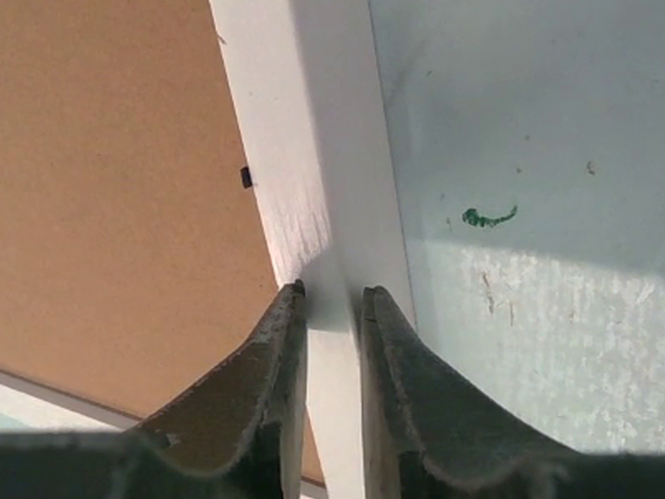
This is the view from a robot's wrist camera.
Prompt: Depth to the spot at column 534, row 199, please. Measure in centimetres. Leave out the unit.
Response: 14.2

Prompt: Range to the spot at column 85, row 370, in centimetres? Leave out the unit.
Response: 26.2

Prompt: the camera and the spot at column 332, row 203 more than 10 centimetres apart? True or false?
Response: True.

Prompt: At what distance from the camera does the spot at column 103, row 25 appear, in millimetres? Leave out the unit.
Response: 171

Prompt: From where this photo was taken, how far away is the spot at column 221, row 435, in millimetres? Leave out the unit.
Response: 75

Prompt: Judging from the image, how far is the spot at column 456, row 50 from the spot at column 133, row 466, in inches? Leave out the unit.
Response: 4.6

